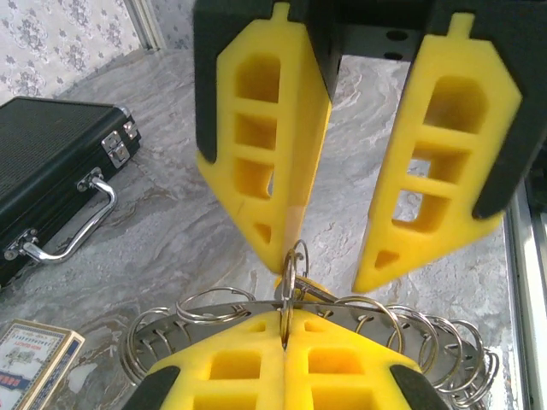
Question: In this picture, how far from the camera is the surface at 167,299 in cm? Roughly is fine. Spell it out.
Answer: twenty-nine centimetres

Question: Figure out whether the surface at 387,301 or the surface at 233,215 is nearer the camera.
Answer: the surface at 233,215

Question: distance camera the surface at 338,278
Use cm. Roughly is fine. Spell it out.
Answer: twenty-eight centimetres

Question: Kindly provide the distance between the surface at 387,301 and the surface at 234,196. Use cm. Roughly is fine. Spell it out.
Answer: twenty-one centimetres

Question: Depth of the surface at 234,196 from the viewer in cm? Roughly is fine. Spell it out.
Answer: nine centimetres

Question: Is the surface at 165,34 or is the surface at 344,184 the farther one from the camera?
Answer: the surface at 165,34

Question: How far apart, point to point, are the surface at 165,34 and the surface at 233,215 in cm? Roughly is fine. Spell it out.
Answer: eighty-six centimetres

